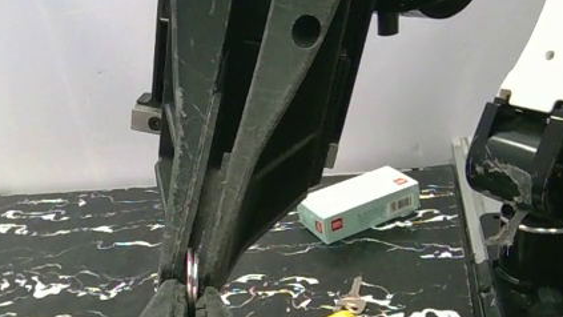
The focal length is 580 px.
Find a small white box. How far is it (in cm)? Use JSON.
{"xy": [369, 200], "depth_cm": 57.9}
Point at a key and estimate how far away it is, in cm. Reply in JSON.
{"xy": [353, 301], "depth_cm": 49.4}
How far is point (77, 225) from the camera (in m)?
0.740
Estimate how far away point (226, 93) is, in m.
0.166
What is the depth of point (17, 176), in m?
0.920
